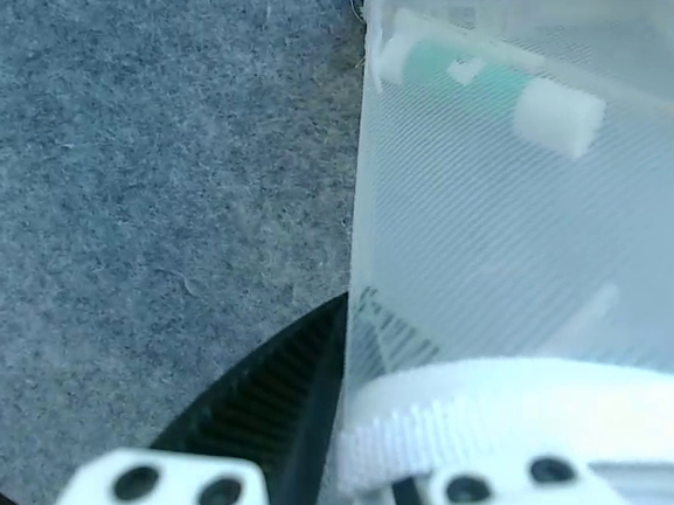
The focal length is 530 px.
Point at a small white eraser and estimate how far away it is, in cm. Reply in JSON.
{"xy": [558, 117], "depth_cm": 25.3}
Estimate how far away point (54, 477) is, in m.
0.26
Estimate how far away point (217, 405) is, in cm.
9.2
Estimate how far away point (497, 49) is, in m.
0.25
